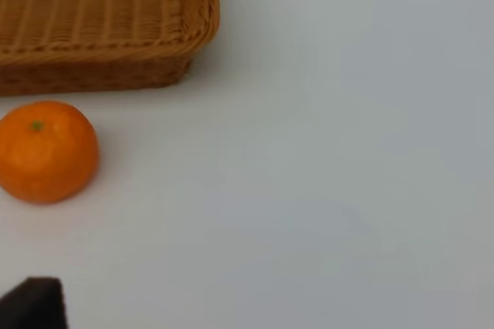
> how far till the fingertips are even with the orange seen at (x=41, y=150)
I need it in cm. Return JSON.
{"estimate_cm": 29.7}
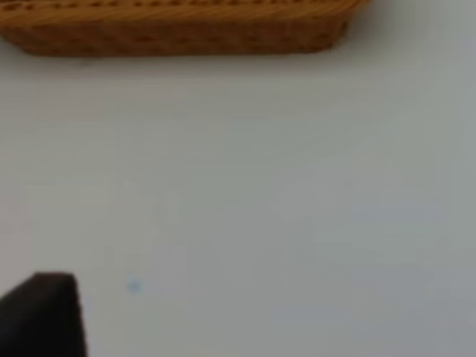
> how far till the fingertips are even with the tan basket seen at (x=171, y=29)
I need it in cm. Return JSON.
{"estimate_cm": 40.1}
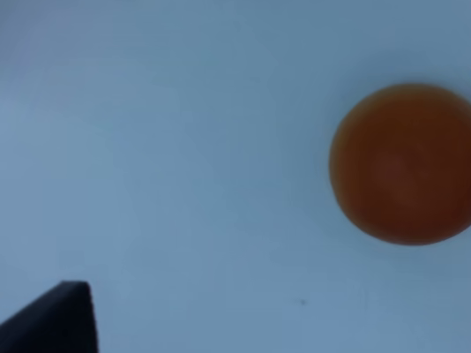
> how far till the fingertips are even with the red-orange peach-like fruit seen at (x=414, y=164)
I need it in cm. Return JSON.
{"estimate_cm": 9.6}
